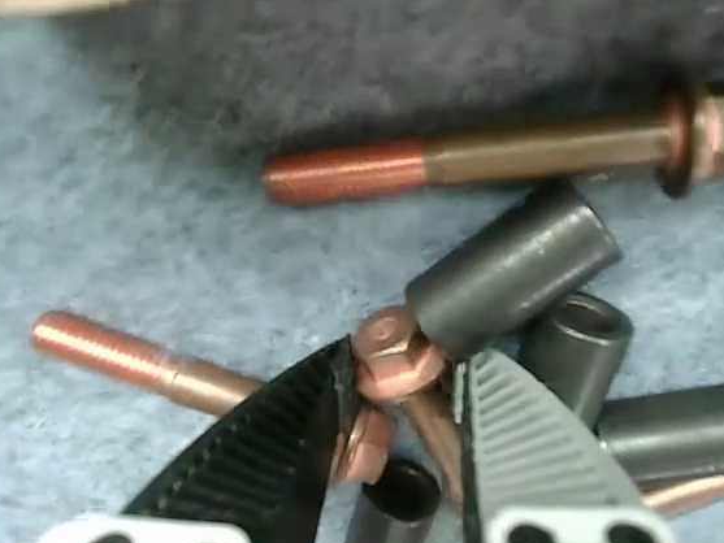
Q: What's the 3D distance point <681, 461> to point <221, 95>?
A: about 107 mm
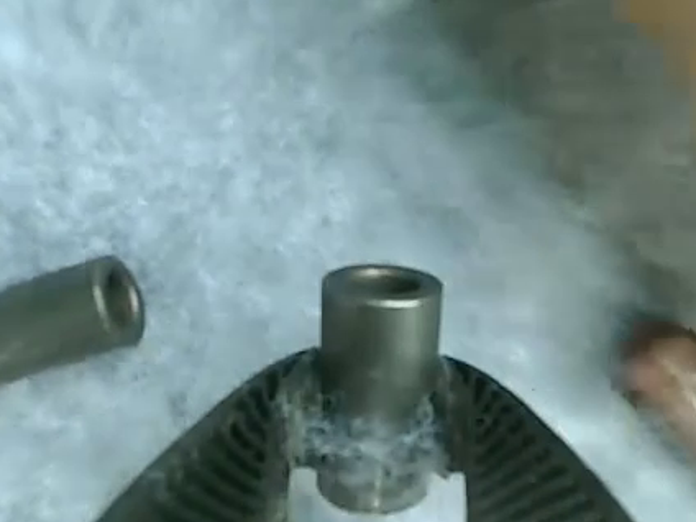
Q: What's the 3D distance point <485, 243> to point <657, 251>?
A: about 36 mm
